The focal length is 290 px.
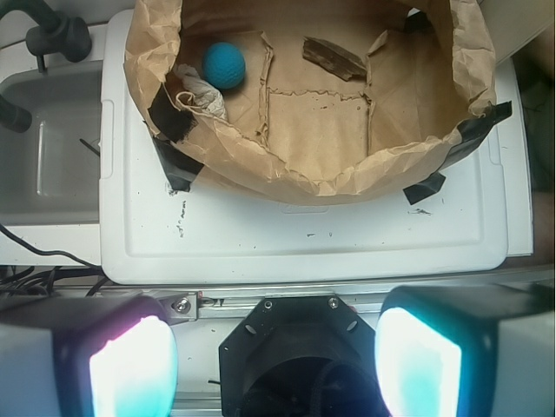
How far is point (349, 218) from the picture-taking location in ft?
0.924

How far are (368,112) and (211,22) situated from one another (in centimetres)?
18.5

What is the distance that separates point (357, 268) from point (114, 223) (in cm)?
24.8

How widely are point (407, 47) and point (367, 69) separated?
0.052 meters

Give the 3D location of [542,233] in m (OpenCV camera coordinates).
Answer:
(0.298, 0.022, 0.277)

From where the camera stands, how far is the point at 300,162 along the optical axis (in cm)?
28.6

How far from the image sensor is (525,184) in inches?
11.01

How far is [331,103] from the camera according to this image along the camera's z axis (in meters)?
0.289

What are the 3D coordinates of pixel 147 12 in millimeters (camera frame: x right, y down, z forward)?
(-77, -132, 179)

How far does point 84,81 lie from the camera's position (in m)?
0.312

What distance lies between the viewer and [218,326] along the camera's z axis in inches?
11.01

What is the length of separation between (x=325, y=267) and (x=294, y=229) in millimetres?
48

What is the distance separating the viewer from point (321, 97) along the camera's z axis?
11.40 inches

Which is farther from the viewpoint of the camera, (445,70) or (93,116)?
(93,116)

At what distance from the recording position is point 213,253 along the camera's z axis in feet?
0.931

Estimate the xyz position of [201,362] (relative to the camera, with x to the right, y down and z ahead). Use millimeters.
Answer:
(-62, 148, 278)

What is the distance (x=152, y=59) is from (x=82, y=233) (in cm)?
20.7

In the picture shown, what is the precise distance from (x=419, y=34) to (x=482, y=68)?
5.40 inches

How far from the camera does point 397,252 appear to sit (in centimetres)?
27.9
